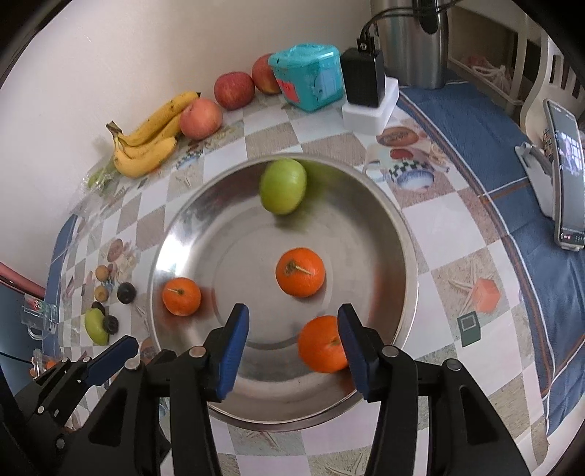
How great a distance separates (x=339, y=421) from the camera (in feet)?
0.430

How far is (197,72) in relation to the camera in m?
0.309

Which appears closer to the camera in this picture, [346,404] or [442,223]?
[346,404]

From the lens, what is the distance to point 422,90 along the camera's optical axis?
0.237m

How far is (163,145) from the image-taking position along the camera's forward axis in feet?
1.006

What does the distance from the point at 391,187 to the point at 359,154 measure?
0.180ft

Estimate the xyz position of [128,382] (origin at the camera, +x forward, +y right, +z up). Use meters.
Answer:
(0.053, -0.057, -0.046)

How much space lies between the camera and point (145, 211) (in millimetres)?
288

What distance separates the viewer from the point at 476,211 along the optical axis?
15.7 cm

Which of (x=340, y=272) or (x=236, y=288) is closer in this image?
(x=340, y=272)

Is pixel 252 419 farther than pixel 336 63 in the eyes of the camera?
No

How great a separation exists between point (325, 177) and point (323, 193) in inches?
0.61

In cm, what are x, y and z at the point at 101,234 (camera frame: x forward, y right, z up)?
(32.4, -37.6, 3.5)

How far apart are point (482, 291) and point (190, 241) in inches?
11.12

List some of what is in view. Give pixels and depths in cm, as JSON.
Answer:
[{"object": "green fruit", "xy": [283, 185], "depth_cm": 17.7}, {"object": "steel tray", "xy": [395, 234], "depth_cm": 14.4}, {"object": "orange", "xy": [322, 344], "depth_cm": 13.1}]

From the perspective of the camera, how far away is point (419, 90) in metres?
0.239

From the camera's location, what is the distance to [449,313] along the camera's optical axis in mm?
138

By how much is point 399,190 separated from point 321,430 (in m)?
0.217
